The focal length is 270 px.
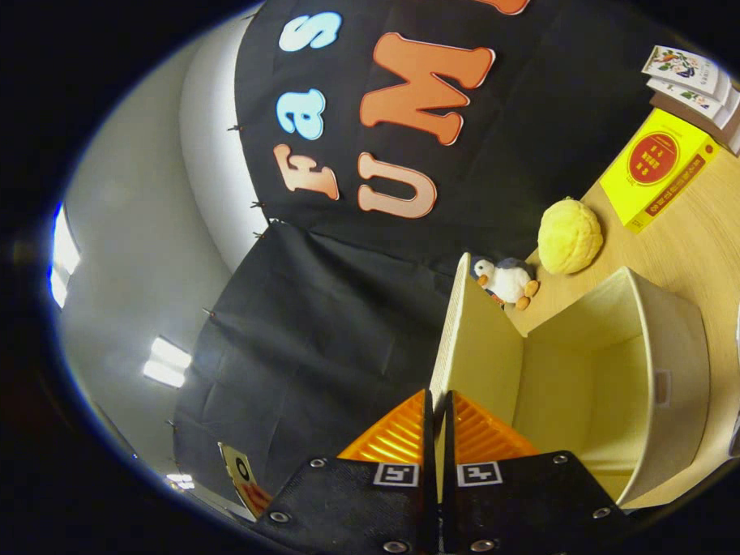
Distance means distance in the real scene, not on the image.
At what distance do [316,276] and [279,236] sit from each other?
0.374m

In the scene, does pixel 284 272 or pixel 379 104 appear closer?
pixel 379 104

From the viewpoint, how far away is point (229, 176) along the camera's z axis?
1385 millimetres

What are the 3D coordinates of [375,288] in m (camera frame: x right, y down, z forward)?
(0.024, 0.058, 1.203)

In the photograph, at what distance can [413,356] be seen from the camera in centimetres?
102.0

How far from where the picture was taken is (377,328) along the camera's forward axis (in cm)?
109.3

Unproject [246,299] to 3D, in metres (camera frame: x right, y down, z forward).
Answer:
(-0.584, 0.110, 1.150)

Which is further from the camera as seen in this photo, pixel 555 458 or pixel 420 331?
pixel 420 331

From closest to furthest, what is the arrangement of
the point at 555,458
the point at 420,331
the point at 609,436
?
the point at 555,458 < the point at 609,436 < the point at 420,331

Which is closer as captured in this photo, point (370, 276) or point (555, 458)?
point (555, 458)

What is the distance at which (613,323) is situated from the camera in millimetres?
214

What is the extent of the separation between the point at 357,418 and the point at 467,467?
967mm

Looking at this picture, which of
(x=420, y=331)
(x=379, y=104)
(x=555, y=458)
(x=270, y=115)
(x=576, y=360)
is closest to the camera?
(x=555, y=458)

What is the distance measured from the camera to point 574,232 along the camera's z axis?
377 millimetres

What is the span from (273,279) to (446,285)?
82.2 centimetres

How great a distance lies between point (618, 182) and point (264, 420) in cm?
135.2

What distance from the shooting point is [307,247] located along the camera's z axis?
4.358 feet

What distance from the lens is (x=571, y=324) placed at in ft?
0.832

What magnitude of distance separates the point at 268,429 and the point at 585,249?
1.190 m

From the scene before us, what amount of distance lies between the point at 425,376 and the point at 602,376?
31.27 inches

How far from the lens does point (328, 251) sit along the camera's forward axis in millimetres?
1311

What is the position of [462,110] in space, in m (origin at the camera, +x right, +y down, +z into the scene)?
(0.207, -0.513, 0.542)

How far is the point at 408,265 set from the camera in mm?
1265
